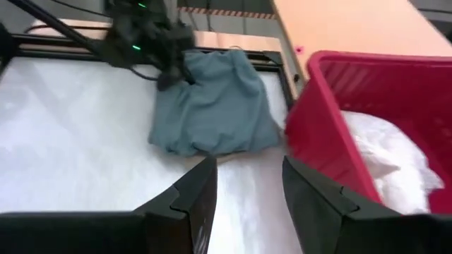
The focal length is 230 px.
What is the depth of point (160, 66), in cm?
48.4
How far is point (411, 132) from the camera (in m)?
0.62
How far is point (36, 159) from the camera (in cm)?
44.3
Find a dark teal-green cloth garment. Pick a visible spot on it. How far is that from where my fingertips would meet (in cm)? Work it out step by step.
Where the fingertips would meet: at (250, 166), depth ~ 10.9 cm
Dark teal-green cloth garment: at (214, 121), depth ~ 50.6 cm
Forward = object depth - fingertip depth = 50.6 - 10.9 = 39.7 cm
Right of the fingertips ~ -4.1 cm
Down from the fingertips ~ -3.3 cm
Straight-line distance = sqrt(forward**2 + right**2 + down**2) = sqrt(39.7**2 + (-4.1)**2 + (-3.3)**2) = 40.0 cm
